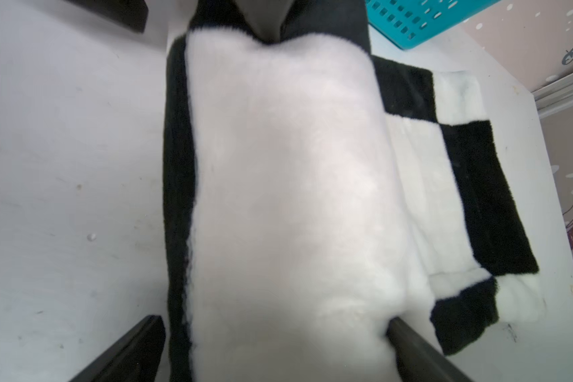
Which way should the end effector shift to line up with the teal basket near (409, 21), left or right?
The teal basket near (409, 21) is positioned to the gripper's right.
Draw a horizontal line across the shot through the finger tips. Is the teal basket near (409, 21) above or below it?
The teal basket near (409, 21) appears above the finger tips in the shot.
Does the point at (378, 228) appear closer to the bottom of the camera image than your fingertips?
No.
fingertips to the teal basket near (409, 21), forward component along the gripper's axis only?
Looking down the gripper's axis, the fingertips are behind the teal basket near (409, 21) by 0.243 m.
